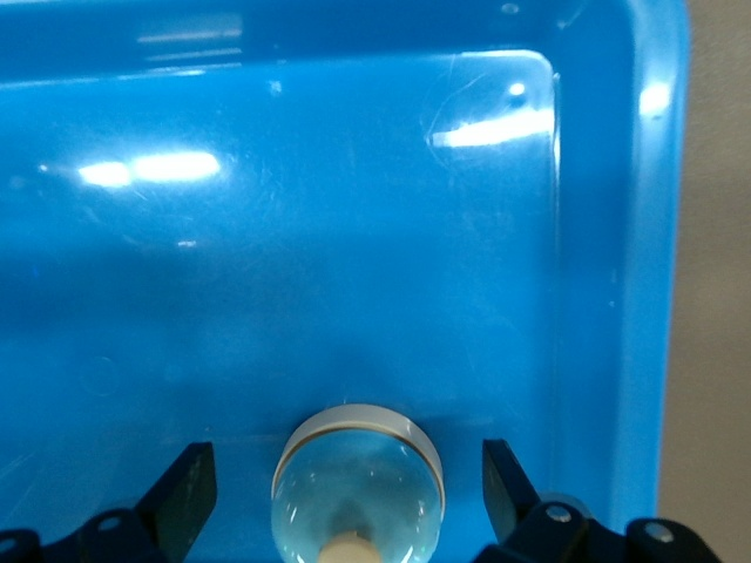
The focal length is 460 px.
- How much left-right adjustment before the fingers are lined up with the blue tray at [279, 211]?
- left: 2.3 centimetres
- From the gripper's perspective, how far above or below its aim is the blue tray?
- up: 8.5 centimetres
- Give the depth of the blue tray relative to the camera.
- approx. 15.9 centimetres
